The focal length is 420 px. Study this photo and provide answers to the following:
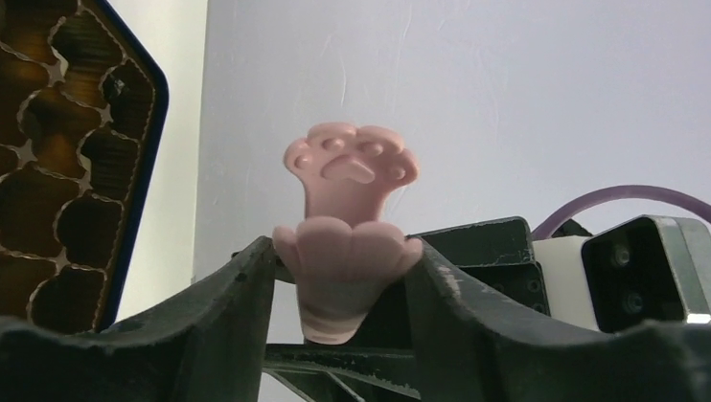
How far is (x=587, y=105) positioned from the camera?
565 millimetres

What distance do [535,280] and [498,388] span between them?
0.13 metres

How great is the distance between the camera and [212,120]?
22.50 inches

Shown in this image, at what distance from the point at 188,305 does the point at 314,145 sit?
0.179 ft

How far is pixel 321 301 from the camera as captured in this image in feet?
0.46

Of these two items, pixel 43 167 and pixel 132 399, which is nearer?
pixel 132 399

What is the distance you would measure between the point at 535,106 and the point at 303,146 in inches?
20.86

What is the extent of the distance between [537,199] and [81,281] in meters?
0.54

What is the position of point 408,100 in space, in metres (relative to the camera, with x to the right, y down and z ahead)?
(0.072, -0.139, 0.567)

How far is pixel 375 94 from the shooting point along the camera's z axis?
1.860ft

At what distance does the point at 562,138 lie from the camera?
1.869 ft

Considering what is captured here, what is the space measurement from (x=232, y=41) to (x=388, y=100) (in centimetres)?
23.0

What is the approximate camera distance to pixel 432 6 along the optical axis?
55.3 centimetres

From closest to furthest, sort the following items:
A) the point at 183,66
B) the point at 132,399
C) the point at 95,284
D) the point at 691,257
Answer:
the point at 132,399 → the point at 691,257 → the point at 95,284 → the point at 183,66

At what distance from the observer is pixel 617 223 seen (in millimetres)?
545

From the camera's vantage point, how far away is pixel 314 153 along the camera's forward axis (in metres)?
0.12

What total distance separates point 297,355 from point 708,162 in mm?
658

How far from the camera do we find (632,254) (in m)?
0.16

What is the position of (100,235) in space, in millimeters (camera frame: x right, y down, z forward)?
(-158, 22, 250)

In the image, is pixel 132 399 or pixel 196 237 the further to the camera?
pixel 196 237

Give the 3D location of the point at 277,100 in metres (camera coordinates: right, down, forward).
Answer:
(-0.109, -0.139, 0.569)

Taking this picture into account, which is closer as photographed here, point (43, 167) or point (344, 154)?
point (344, 154)

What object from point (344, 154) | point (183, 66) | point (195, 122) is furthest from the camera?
point (195, 122)
